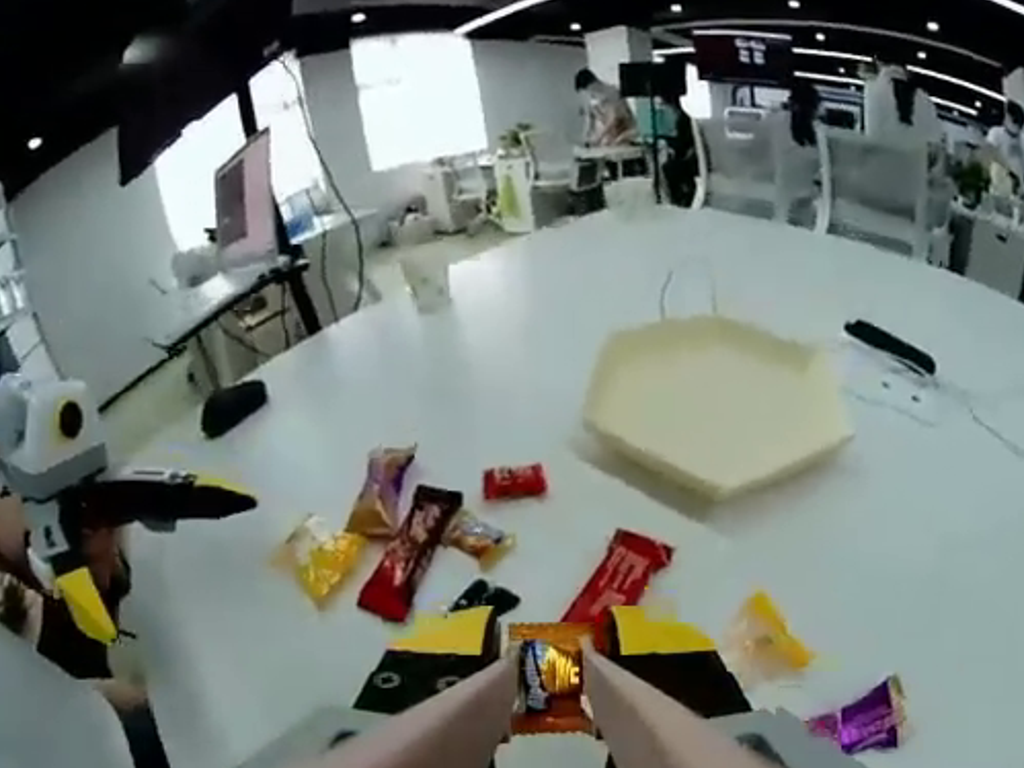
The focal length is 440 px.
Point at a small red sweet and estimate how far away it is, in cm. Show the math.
Position in the image: (514, 481)
Opposite edges: (484, 485), (547, 479)
Size in pixels = sqrt((547 - 484)**2 + (485 - 479)**2) = 63 px
Physical size ~ 4.2 cm
Distance = focal length * physical size / size in pixels = 440 * 4.2 / 63 = 29.3 cm
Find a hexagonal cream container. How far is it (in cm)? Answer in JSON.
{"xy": [719, 403], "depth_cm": 32.7}
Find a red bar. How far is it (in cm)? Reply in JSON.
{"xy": [610, 573], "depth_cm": 21.5}
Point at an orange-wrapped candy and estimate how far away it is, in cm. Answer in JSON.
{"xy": [546, 676], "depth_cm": 10.4}
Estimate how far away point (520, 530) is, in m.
0.261
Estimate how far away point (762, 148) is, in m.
1.454
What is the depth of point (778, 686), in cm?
15.4
